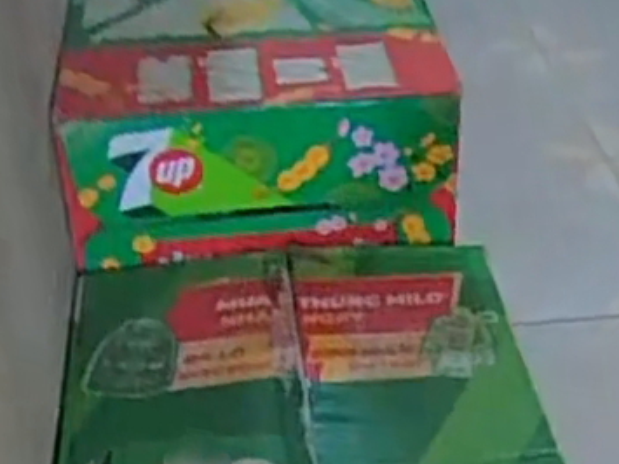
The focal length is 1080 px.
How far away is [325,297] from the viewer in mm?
649

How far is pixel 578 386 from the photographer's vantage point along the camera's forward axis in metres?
1.409

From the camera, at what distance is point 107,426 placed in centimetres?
56.9

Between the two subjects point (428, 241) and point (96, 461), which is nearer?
point (96, 461)

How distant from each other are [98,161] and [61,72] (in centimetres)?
6.7

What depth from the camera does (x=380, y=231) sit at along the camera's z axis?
2.228ft

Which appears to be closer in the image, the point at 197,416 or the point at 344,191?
the point at 197,416

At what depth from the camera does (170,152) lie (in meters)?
0.632

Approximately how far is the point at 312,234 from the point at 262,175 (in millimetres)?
54

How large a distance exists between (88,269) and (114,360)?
8.3cm

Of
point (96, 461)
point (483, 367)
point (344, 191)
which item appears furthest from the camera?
point (344, 191)

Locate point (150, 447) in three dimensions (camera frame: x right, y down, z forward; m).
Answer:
(-0.080, 0.109, 0.558)

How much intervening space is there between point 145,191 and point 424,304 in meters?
0.178

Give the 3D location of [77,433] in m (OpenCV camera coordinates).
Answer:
(-0.117, 0.102, 0.560)

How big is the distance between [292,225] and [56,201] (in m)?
0.139

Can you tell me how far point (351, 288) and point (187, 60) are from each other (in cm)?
17.4

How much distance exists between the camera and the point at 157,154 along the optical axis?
2.071ft

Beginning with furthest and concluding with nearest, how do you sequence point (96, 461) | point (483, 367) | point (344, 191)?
point (344, 191), point (483, 367), point (96, 461)

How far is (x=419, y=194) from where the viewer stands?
667mm

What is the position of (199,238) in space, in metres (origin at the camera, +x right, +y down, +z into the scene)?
(-0.066, 0.004, 0.668)

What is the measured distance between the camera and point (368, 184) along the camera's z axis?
0.659 m

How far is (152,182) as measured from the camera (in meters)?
0.643
